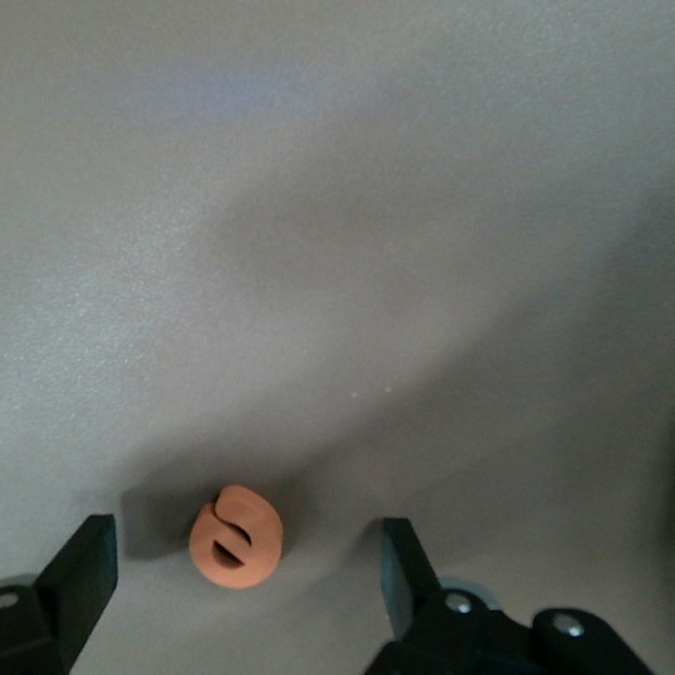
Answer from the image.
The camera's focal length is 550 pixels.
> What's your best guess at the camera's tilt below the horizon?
81°.
